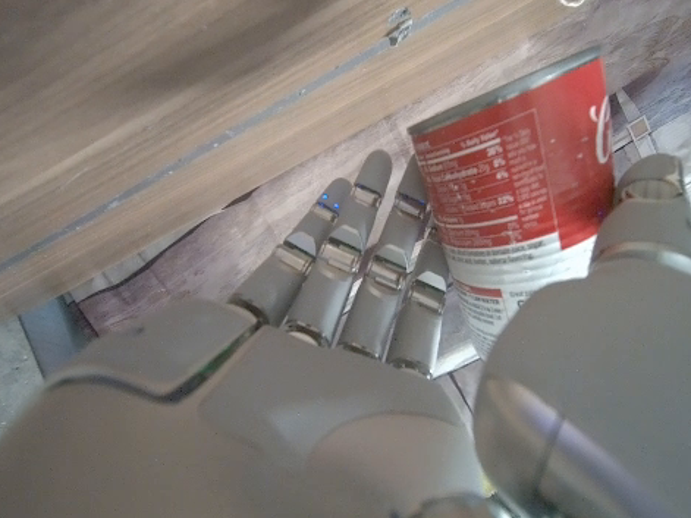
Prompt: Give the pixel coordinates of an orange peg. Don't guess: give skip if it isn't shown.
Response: skip

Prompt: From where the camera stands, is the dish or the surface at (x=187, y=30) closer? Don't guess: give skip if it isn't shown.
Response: skip

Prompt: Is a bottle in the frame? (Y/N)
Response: N

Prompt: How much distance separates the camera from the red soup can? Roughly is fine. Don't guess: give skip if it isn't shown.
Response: Approximately 4 inches

